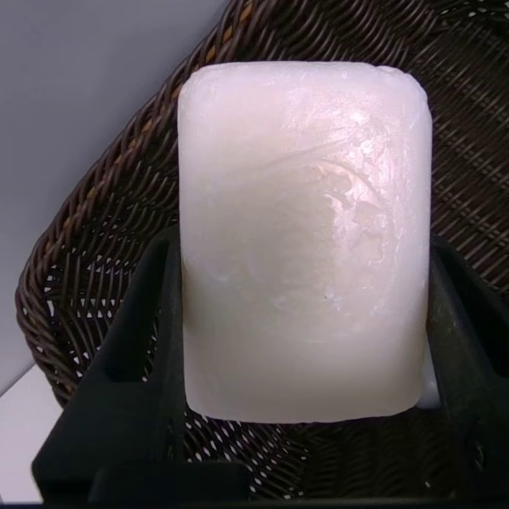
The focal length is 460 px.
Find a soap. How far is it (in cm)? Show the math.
Position in the image: (304, 143)
Edges: (304, 62), (304, 421)
Span in the image = 421 − 62 = 359 px
Actual span ≈ 8.9 cm
Depth = focal length × actual span / span in the image = 460 × 8.9 / 359 = 11.4 cm
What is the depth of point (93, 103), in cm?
21.8
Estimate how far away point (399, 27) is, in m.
0.229
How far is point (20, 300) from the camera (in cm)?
21.9
